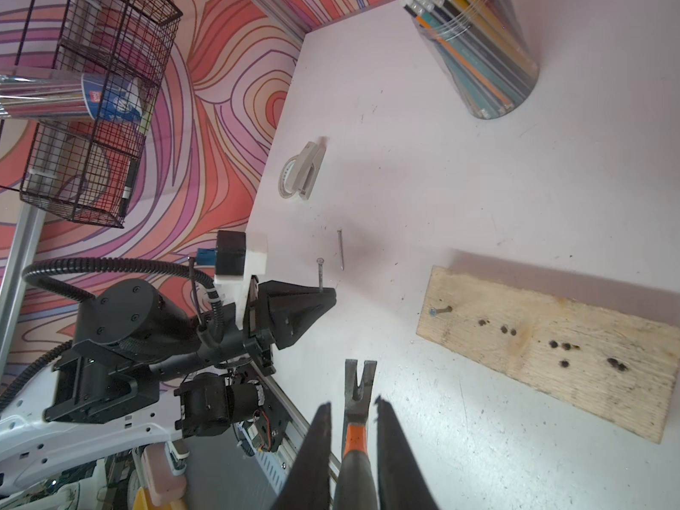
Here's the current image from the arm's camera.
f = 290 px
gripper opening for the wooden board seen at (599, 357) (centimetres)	8
